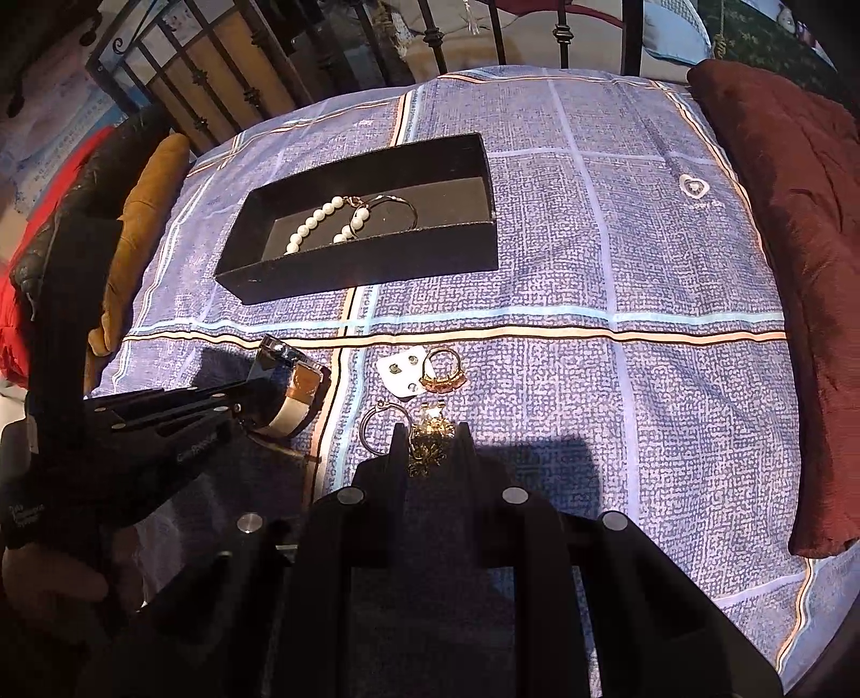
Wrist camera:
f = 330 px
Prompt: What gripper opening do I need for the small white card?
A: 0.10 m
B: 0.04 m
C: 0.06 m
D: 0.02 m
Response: D

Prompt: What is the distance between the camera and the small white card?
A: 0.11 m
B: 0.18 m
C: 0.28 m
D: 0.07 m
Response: B

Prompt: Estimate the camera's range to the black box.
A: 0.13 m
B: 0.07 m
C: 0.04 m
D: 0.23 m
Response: D

